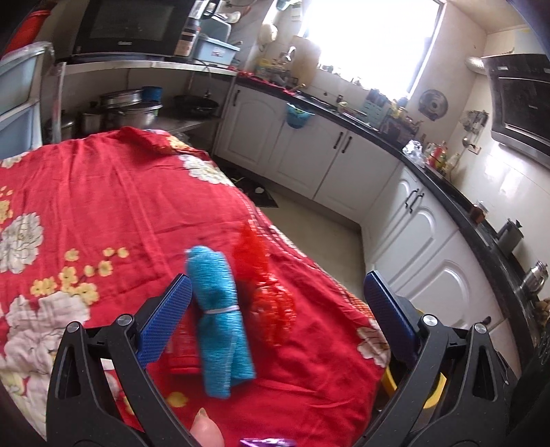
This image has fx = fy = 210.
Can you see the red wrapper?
Yes.
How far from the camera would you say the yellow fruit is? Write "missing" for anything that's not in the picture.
missing
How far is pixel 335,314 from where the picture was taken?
27.8 cm.
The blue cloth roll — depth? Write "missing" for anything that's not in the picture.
17.3 cm.
